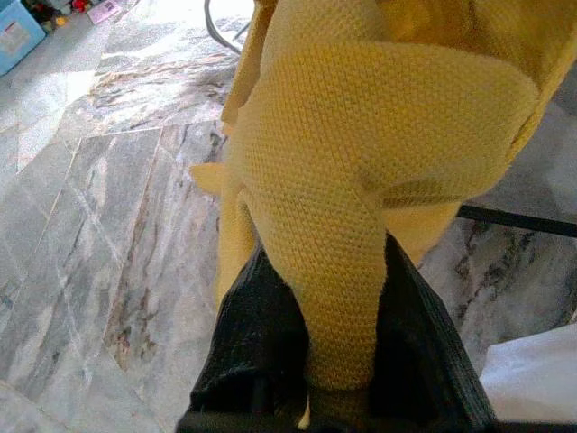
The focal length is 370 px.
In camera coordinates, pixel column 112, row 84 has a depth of 52 inches.
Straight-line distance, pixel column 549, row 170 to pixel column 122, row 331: 42 inches.
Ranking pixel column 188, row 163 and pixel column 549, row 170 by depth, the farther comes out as pixel column 188, row 163.
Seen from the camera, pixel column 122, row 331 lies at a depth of 35 inches.
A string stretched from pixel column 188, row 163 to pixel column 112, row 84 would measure 21 inches.
